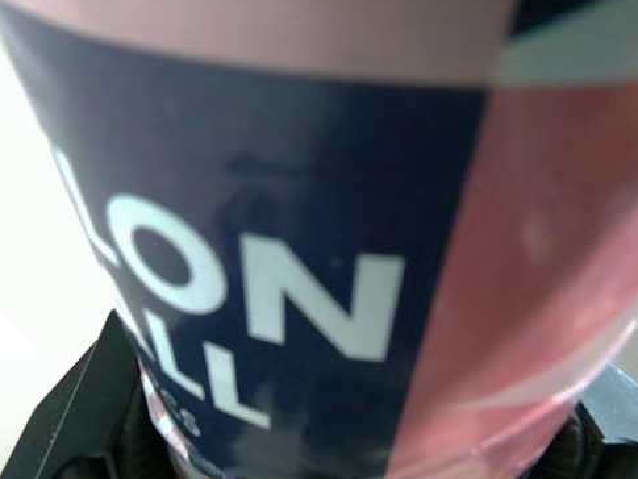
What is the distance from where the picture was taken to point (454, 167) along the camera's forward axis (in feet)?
0.13

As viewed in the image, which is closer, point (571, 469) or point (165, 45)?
point (165, 45)

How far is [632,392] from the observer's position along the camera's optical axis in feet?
0.22

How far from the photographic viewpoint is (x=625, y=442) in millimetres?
60

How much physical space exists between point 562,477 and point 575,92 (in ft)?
0.16

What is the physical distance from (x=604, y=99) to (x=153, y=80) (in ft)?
0.11

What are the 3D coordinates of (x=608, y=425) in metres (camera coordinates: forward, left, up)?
(0.062, -0.034, -0.022)

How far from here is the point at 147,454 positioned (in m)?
0.07

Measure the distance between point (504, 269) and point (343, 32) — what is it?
2.5 cm

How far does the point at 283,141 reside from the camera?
4.0 cm

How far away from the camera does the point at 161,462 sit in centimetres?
6.9

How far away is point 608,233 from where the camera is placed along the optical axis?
0.05 m

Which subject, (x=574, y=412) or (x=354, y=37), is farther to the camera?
(x=574, y=412)

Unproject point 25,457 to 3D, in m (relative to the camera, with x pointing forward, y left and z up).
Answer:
(0.057, 0.034, -0.025)

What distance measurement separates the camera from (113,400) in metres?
0.06

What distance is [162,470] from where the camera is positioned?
2.72 inches

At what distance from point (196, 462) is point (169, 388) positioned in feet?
0.04

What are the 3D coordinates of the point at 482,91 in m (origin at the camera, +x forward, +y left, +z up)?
(0.038, -0.012, 0.011)

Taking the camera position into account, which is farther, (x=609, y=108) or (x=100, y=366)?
(x=100, y=366)
